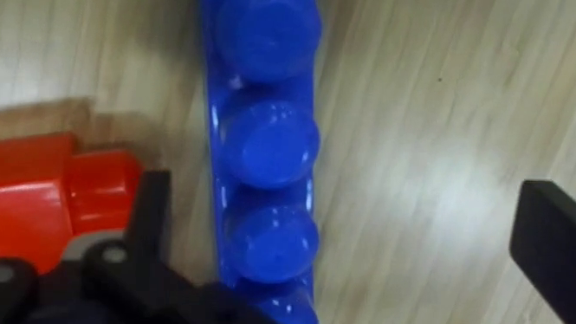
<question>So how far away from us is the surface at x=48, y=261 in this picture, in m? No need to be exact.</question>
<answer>0.18 m</answer>
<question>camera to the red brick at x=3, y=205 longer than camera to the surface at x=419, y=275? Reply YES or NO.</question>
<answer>NO</answer>
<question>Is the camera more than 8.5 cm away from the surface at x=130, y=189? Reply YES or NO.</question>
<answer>YES</answer>
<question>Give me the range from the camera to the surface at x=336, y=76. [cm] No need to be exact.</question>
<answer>20 cm</answer>
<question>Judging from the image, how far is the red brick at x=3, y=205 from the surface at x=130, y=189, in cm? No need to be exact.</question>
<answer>3 cm</answer>
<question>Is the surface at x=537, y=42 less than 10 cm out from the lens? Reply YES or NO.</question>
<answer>NO</answer>
